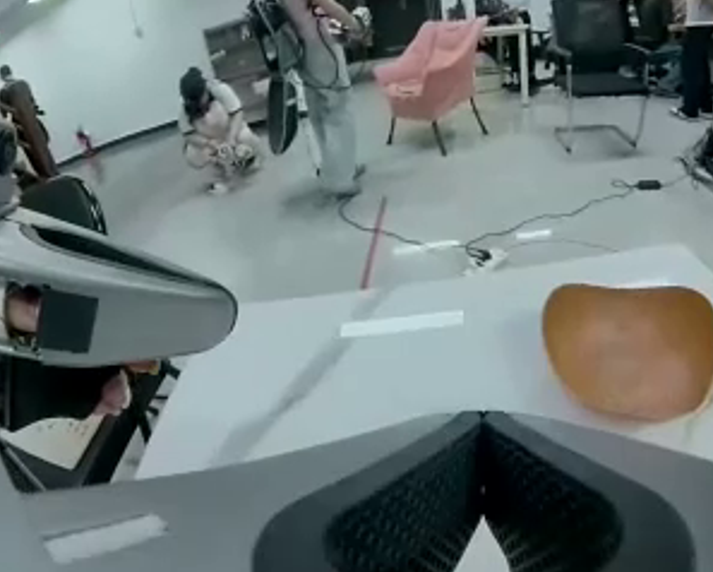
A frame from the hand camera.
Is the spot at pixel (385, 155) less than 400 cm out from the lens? Yes
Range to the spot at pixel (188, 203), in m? 2.838 m
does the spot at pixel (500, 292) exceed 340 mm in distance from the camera Yes
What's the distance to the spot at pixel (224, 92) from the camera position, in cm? 248.5 cm
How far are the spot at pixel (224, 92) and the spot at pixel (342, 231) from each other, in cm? 156.2 cm
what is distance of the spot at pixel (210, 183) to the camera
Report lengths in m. 3.029 m
